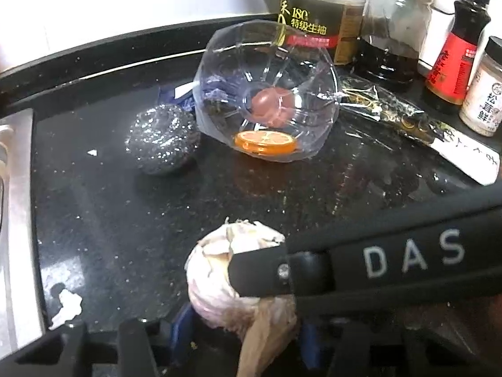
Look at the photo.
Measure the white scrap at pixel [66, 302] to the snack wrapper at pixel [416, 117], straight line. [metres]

~0.324 m

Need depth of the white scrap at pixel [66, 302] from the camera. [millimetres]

~171 mm

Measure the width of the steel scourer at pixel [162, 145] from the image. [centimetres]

~5.0 cm

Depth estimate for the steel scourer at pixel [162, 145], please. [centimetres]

~21.8 cm

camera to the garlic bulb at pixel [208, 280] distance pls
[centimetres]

~13.9 cm

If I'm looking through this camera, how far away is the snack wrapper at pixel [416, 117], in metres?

~0.273 m

